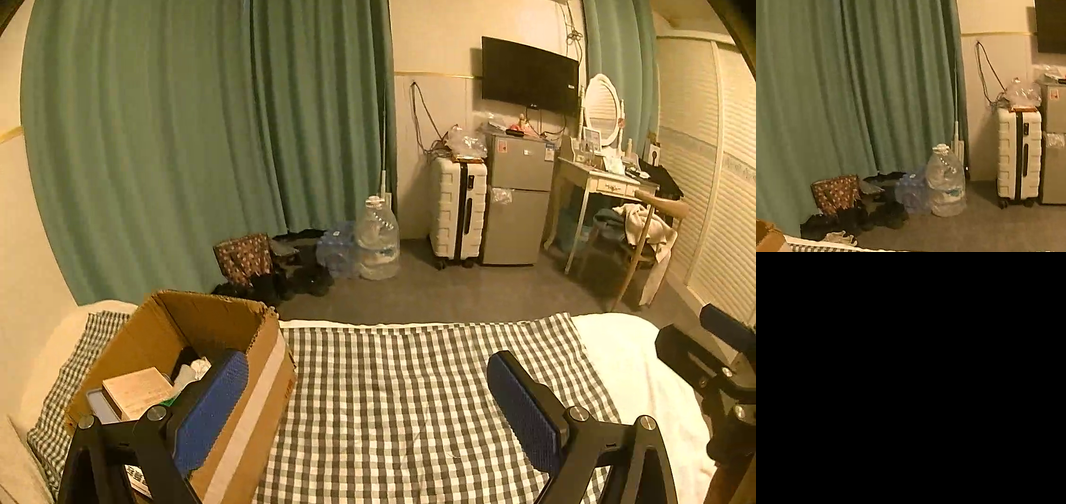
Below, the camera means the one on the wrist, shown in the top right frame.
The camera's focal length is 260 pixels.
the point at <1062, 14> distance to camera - 1.4 meters.
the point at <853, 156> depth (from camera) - 2.1 meters.
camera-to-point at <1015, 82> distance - 1.6 meters.
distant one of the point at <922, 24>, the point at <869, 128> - The point at <869, 128>.
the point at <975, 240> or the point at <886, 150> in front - The point at <975, 240>.
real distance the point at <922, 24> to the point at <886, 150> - 1.1 meters.
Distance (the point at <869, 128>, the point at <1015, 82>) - 1.2 meters.
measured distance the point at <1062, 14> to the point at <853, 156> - 1.9 meters.
